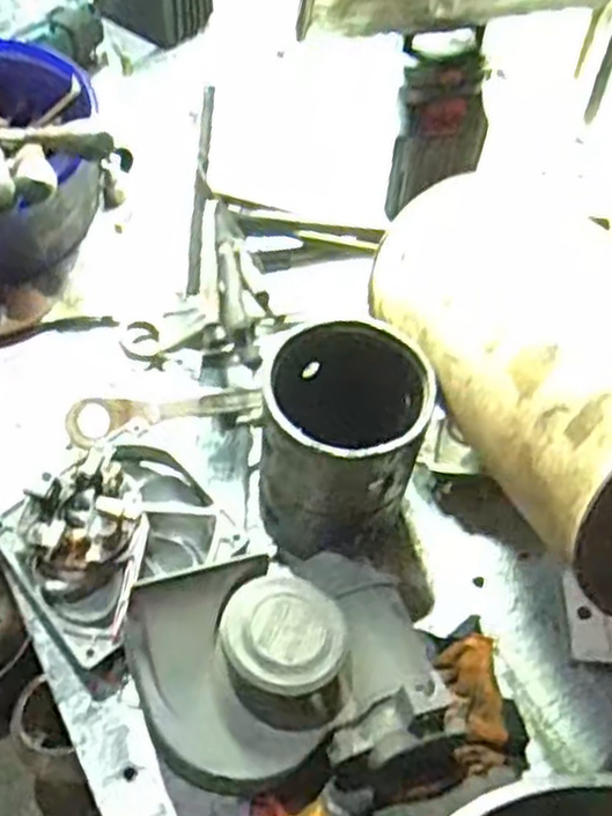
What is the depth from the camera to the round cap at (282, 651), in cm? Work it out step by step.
Opposite edges: (284, 572), (284, 730)
True size across the line of sight ≈ 7.7 cm
Size in the image = 730 − 572 = 158 px
Focal length ≈ 840 px
Distance from the camera = focal length × true size ÷ size in the image = 840 × 7.7 ÷ 158 = 40.9 cm
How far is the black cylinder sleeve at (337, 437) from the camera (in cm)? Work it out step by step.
Opposite edges: (337, 318), (337, 550)
True size across the line of sight ≈ 13.1 cm
Size in the image = 550 − 318 = 232 px
Distance from the camera = focal length × true size ÷ size in the image = 840 × 13.1 ÷ 232 = 47.4 cm
